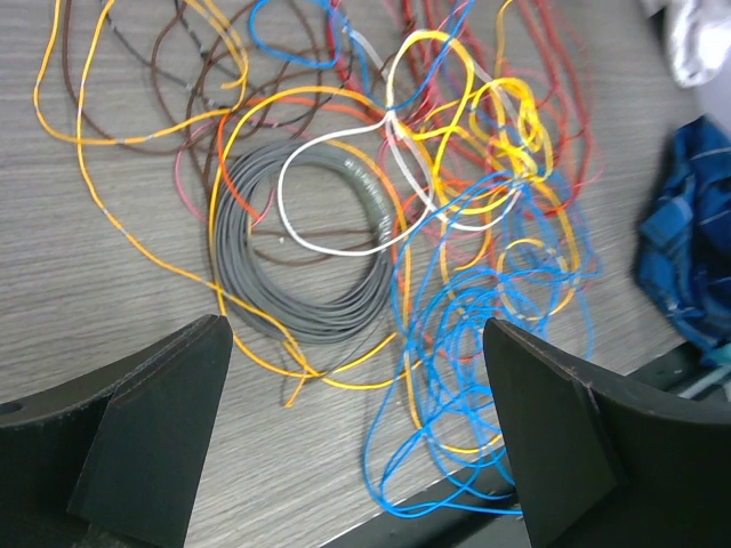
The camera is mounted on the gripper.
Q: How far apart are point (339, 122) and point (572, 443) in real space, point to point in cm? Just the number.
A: 25
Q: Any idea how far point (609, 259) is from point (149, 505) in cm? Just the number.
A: 43
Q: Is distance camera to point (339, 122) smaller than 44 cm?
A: Yes
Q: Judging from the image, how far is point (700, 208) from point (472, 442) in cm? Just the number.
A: 37
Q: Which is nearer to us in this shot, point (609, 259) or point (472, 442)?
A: point (472, 442)
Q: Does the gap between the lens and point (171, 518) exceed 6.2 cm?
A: Yes
